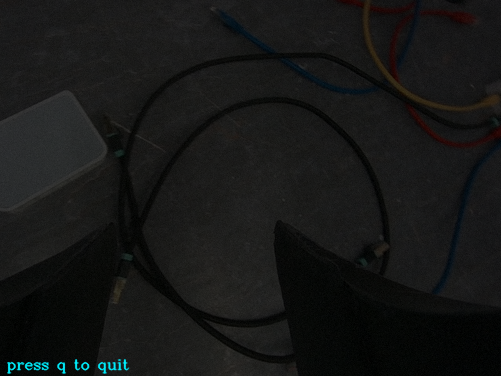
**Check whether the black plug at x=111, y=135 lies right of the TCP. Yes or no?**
no

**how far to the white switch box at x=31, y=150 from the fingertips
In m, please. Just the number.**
0.202

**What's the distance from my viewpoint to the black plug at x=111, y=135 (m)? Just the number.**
0.318

